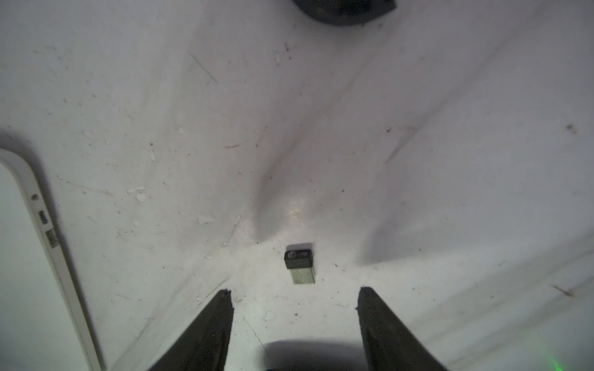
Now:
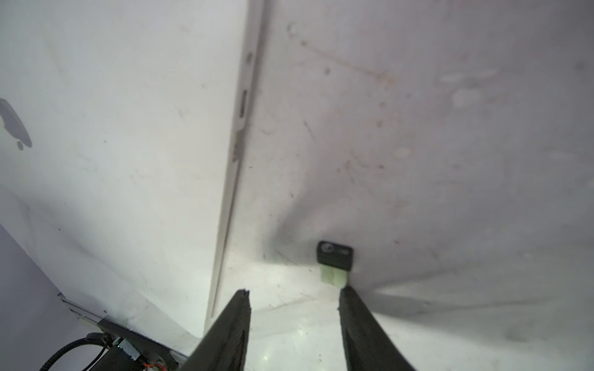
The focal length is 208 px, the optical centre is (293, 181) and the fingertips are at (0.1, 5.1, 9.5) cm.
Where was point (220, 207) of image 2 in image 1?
[57, 286]
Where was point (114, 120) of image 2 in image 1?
out of view
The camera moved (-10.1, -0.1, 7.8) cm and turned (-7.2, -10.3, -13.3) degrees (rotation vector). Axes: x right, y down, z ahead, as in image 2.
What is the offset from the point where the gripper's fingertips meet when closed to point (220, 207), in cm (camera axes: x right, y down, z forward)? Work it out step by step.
Same point in image 1: (57, 286)
Lens distortion: small
Corrected for the turn = (57, 286) rotated by (7.2, 10.3, 13.3) degrees = (124, 200)
Shift in x = 124 - 220 = -96 px
Pixels from centre = 124 - 293 = -169 px
Depth = (focal length * move right - pixels from centre * move ahead) / shift = (208 * (-10.1) - (-169) * 7.8) / (-96) = (-2100.8 - (-1318.2)) / (-96) = -782.6 / (-96) = 8.2 cm
Right of the camera = (x - centre x) * depth / focal length = (220 - 293) * 8.2 / 208 = -2.9 cm
Down from the camera = (y - centre y) * depth / focal length = (207 - 181) * 8.2 / 208 = 1.0 cm
From the fingertips = (right, down, depth) - fingertips = (-2.9, 1.0, 8.2) - (0.1, 5.1, 9.5) = (-3.0, -4.1, -1.3) cm
Is that point where the fingertips would close? no
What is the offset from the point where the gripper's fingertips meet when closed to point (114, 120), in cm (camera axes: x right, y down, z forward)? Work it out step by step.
Same point in image 1: out of view, so can't triangulate
Depth ~ 8.5 cm
Right of the camera ~ -7.3 cm
Down from the camera ~ -2.3 cm
From the fingertips = (right, down, depth) - fingertips = (-7.3, -2.3, 8.5) - (0.1, 5.1, 9.5) = (-7.4, -7.4, -1.0) cm
Is that point where the fingertips would close? no
